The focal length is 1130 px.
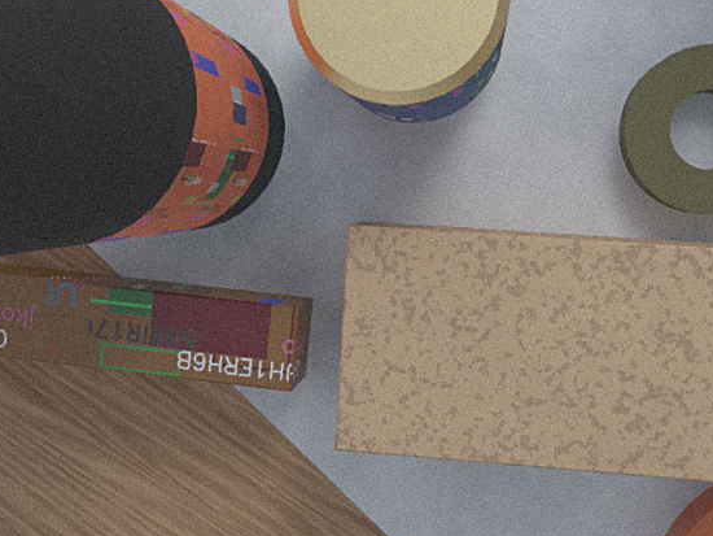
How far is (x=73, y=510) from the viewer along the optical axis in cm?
50.8

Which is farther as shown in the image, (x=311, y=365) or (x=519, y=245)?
(x=311, y=365)

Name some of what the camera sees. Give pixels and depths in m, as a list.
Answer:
- can [402, 24]: 0.368 m

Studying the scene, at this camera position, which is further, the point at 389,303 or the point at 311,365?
the point at 311,365

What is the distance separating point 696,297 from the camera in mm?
414

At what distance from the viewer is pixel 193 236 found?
49.3 cm

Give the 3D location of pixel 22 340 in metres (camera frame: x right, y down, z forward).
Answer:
(-0.136, 0.030, 0.461)

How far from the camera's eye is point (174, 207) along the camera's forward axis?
35.9cm

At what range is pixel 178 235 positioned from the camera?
49.3 centimetres

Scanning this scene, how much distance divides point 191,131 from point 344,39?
0.07m

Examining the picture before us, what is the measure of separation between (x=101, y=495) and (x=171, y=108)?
0.843 ft

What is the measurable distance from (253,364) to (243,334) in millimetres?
13

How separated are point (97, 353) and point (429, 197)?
152 millimetres

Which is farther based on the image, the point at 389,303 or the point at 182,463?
the point at 182,463

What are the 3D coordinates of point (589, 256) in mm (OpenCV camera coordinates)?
(86, -4, 417)

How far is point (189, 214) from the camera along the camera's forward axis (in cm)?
39.5

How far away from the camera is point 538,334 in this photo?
42.1 cm

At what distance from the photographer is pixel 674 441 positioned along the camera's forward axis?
1.372ft
